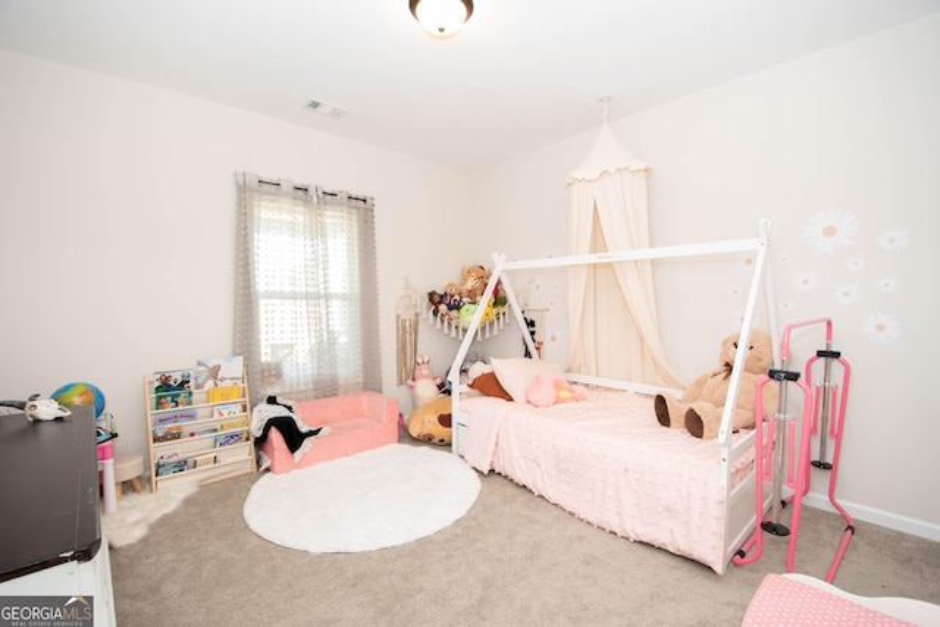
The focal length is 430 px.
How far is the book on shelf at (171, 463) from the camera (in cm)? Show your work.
Opposite edges: (155, 467), (187, 460)
True span ≈ 20.5 cm
Span in pixels = √((187 − 155)² + (467 − 460)²) = 33 px
Depth = focal length × true span ÷ span in pixels = 430 × 20.5 ÷ 33 = 267.1 cm
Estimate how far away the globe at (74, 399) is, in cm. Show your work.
Opposite edges: (52, 392), (104, 411)
True span ≈ 30.9 cm
Span in pixels = √((104 − 52)² + (411 − 392)²) = 55 px
Depth = focal length × true span ÷ span in pixels = 430 × 30.9 ÷ 55 = 241.6 cm
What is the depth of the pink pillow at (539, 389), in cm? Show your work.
Opposite edges: (541, 374), (541, 407)
True span ≈ 23.5 cm
Span in pixels = 407 − 374 = 33 px
Depth = focal length × true span ÷ span in pixels = 430 × 23.5 ÷ 33 = 306.2 cm
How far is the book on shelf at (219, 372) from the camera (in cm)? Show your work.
Opposite edges: (194, 374), (244, 370)
True span ≈ 35.2 cm
Span in pixels = √((244 − 194)² + (374 − 370)²) = 50 px
Depth = focal length × true span ÷ span in pixels = 430 × 35.2 ÷ 50 = 302.7 cm
